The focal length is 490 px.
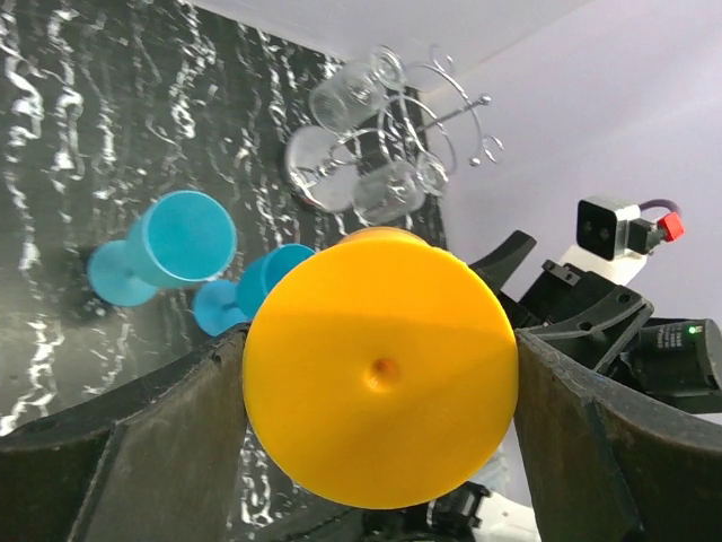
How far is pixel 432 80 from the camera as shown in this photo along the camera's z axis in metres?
1.031

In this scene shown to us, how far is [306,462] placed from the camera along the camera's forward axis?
13.0cm

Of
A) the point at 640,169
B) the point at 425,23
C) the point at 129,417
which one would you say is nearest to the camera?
the point at 129,417

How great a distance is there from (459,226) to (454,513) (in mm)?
557

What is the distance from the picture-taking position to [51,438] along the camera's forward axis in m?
0.064

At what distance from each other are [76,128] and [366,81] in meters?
0.328

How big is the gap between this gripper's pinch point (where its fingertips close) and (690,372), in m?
0.303

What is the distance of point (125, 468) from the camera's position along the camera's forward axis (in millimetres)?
72

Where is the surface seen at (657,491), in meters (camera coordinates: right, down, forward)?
(0.039, 0.029, 0.061)

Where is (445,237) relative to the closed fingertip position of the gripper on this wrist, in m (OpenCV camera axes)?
(0.169, -0.088, 0.856)

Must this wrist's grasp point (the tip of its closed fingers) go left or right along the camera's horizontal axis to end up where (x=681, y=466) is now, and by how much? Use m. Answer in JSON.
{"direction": "right", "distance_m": 0.032}

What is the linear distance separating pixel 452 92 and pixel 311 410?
101.3 centimetres

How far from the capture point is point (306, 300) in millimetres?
125

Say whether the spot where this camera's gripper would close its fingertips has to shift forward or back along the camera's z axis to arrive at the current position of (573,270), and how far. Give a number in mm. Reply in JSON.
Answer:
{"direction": "forward", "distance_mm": 219}

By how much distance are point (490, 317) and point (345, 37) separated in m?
0.824

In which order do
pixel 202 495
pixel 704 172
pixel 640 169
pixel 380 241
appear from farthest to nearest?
pixel 640 169
pixel 704 172
pixel 380 241
pixel 202 495

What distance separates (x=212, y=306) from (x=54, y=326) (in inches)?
6.58

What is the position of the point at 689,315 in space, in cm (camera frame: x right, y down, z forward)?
(50.6, 6.8, 71.7)

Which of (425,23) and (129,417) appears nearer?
(129,417)

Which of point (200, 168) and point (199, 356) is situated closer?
point (199, 356)

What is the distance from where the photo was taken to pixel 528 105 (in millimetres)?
902

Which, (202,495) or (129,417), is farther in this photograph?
(202,495)

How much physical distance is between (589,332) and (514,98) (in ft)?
2.431

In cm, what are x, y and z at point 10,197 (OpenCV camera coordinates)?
(-34.3, -7.2, 49.4)

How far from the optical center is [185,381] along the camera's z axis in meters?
0.097

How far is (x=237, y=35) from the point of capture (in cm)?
73.2

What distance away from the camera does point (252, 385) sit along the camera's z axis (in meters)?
0.128
